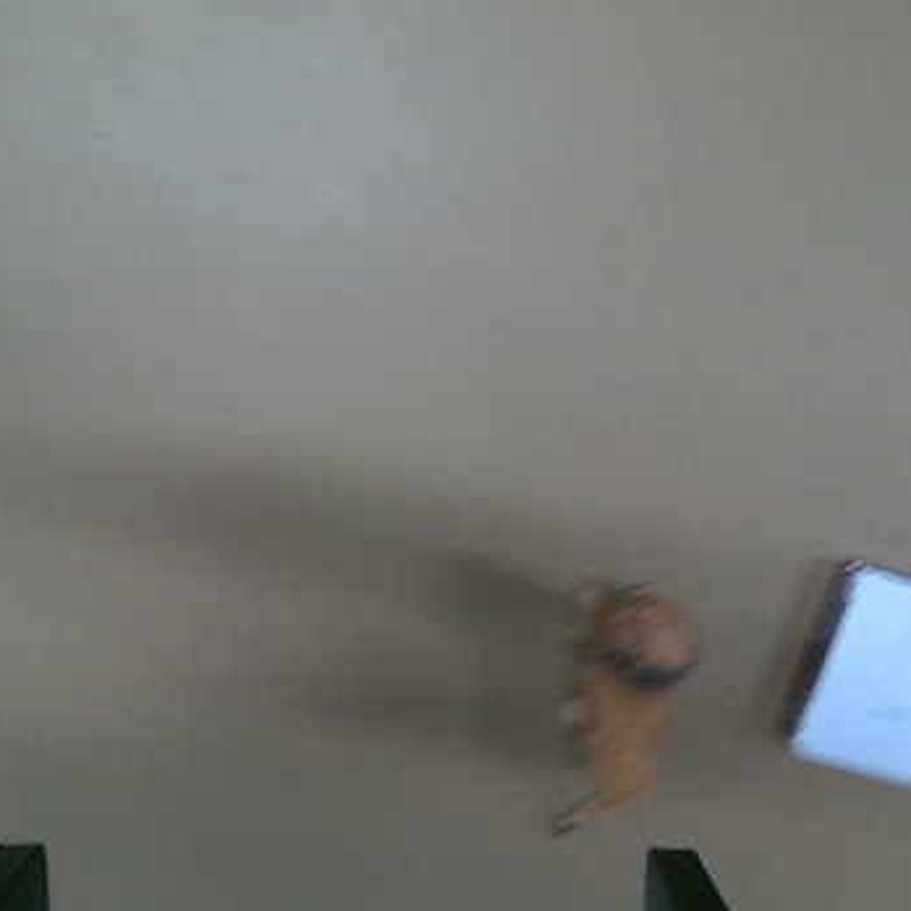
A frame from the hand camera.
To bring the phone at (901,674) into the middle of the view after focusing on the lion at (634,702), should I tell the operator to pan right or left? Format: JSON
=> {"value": "right"}
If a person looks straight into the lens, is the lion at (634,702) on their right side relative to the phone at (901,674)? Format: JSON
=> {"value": "yes"}
